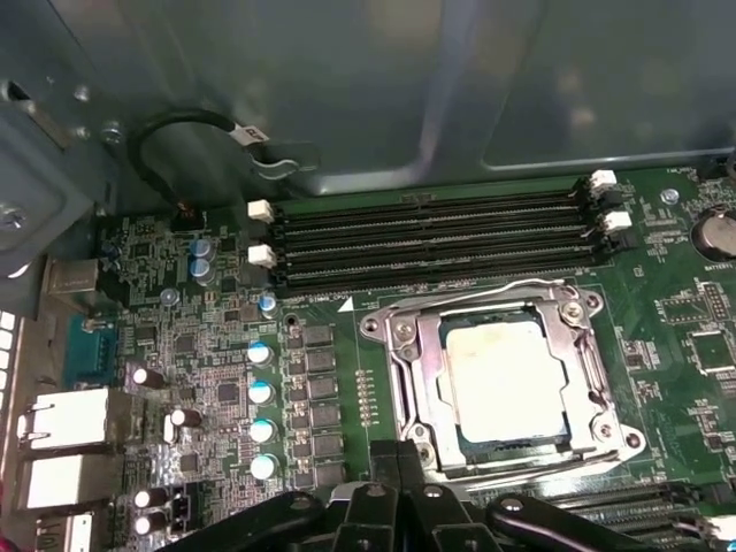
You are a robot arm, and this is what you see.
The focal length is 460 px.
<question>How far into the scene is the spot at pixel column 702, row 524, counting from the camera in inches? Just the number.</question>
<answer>6.0</answer>
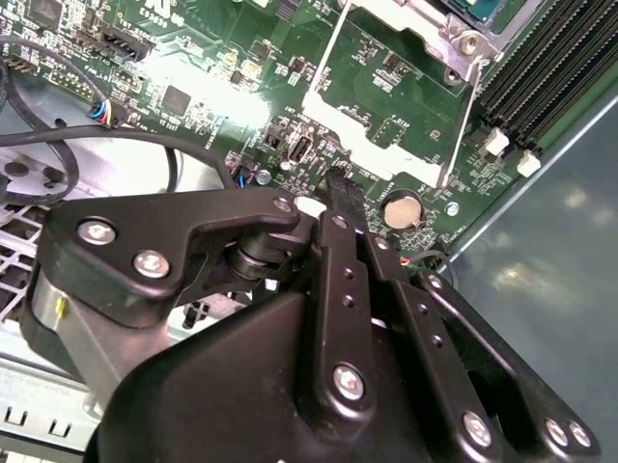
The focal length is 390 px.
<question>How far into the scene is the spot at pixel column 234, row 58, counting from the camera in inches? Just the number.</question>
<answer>6.4</answer>
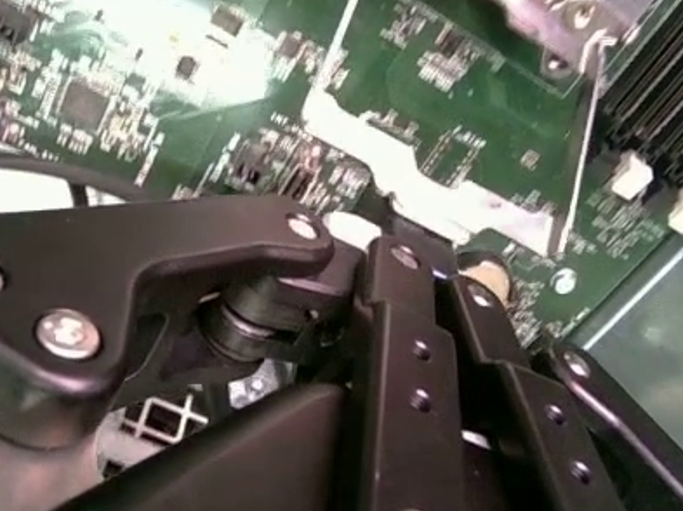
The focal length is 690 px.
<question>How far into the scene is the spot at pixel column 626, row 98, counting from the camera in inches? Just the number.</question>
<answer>7.0</answer>
